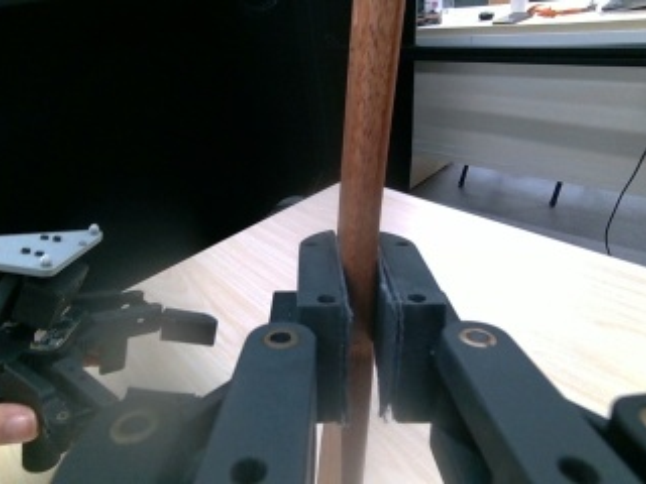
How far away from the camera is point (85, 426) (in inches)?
8.75

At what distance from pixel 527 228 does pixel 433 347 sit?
1.79 metres

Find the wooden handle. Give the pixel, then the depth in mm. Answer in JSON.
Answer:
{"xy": [364, 182], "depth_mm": 85}

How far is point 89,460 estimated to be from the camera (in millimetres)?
48

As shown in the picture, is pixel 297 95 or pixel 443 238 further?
pixel 297 95

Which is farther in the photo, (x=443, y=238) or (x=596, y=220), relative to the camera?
(x=596, y=220)

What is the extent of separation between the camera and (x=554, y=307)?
0.42 meters

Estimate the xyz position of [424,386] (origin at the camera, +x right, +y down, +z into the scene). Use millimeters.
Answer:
(18, 26, 80)

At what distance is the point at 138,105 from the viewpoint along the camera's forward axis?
1.25 metres

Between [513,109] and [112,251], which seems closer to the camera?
[112,251]

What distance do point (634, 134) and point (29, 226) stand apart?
66.49 inches

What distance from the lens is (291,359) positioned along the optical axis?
0.06m

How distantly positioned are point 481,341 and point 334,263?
3.3 cm

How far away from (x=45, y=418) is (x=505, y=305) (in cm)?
38.9

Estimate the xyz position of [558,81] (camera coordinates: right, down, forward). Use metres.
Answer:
(0.722, -0.494, 1.352)

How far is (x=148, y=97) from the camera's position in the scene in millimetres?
1272

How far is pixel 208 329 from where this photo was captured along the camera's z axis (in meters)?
0.32

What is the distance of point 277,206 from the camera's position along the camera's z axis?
5.844ft
